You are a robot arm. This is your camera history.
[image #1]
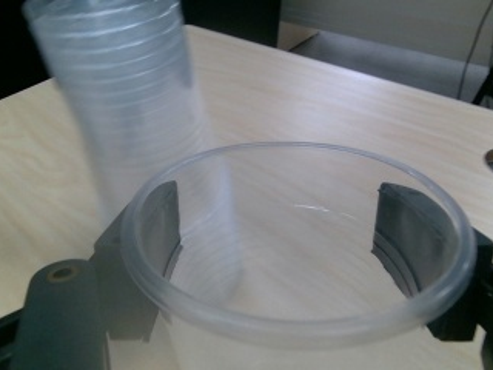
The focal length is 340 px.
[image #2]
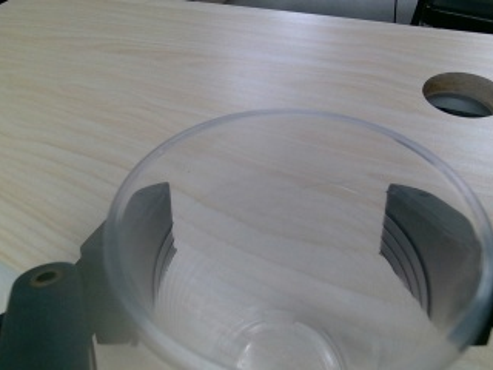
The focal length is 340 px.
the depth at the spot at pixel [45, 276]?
6.4 cm

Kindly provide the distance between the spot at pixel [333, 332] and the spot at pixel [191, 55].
25.5 cm

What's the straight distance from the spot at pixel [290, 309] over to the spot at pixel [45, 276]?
8.8 cm

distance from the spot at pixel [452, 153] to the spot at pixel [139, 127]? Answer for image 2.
20.1 cm

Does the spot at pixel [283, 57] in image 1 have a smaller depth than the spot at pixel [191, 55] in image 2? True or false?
false

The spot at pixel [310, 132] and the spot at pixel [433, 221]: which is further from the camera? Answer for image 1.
the spot at pixel [310, 132]

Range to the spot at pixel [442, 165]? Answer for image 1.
30.4 cm

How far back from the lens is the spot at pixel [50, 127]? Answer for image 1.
39.1 cm

